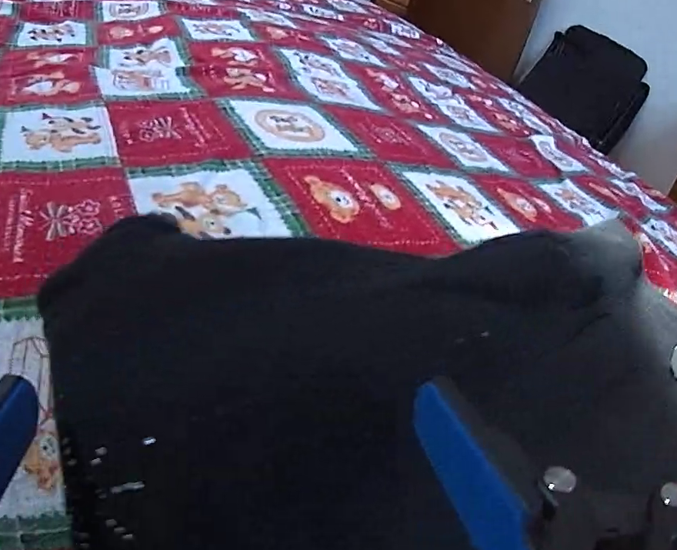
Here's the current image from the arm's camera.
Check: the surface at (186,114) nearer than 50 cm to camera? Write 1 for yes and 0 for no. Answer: 1
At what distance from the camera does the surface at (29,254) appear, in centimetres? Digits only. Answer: 16.7
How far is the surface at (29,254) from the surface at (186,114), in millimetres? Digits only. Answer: 180
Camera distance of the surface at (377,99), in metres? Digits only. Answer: 0.475
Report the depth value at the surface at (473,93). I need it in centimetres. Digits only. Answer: 66.5
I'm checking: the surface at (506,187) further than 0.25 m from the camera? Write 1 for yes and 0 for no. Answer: 1
